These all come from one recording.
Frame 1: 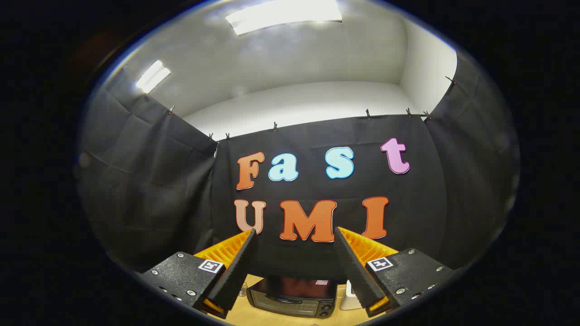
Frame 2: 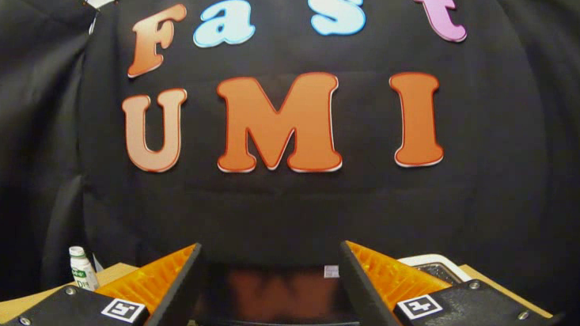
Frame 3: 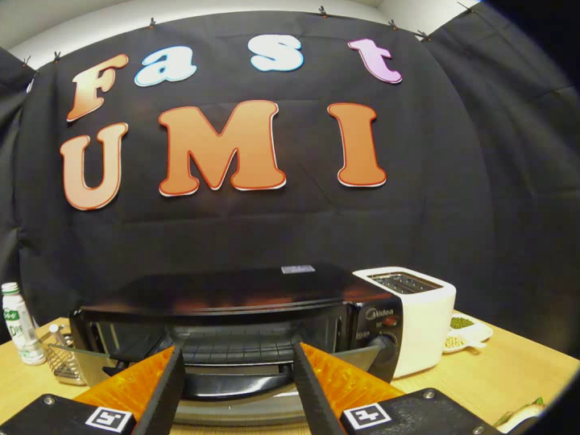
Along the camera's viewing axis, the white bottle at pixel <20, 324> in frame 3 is 218 millimetres out.
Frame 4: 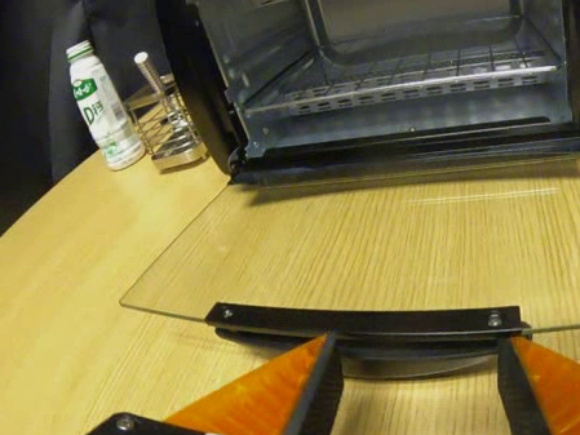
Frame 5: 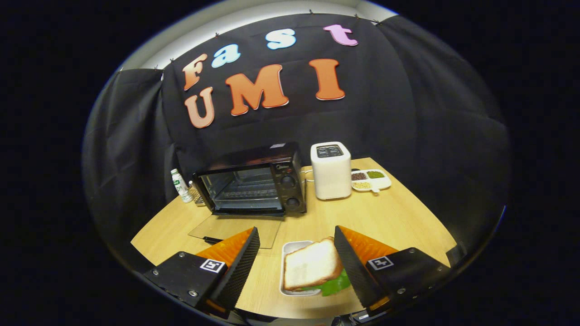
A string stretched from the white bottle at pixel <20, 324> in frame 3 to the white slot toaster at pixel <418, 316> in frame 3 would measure 595 millimetres.
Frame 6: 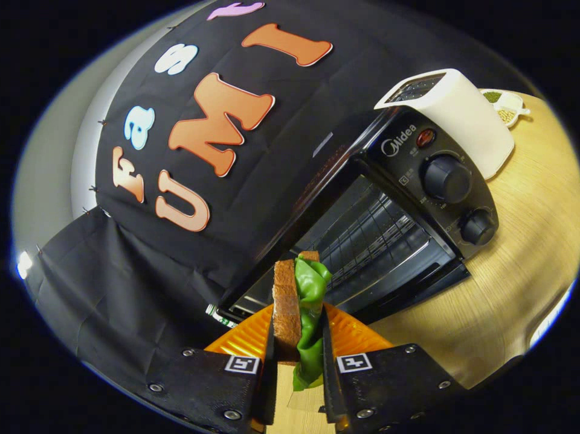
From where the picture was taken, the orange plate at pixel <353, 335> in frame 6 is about 86 millimetres away.
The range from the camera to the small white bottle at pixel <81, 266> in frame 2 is 345 millimetres.
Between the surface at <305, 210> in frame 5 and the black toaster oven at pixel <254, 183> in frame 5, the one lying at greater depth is the black toaster oven at pixel <254, 183> in frame 5.
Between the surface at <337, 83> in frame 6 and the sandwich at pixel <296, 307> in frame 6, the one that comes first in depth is the sandwich at pixel <296, 307> in frame 6.
